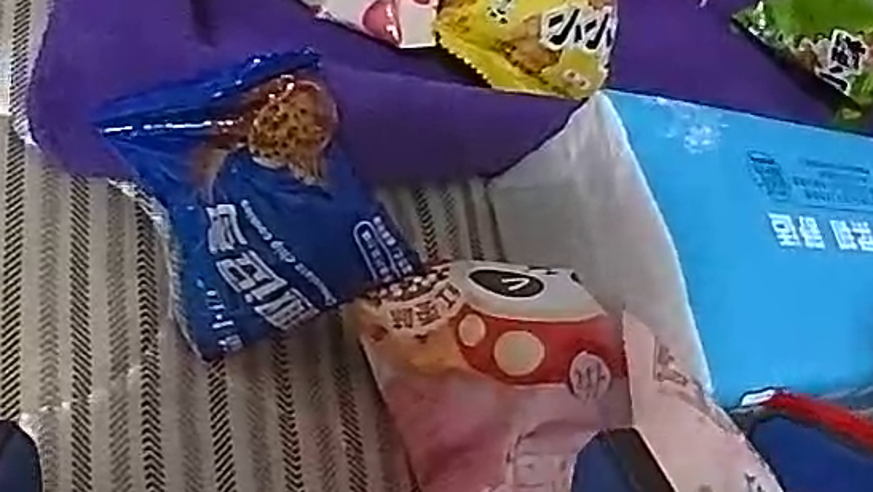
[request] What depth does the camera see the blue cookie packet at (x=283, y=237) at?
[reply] 210 mm
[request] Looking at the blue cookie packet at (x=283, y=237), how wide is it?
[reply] 43 mm
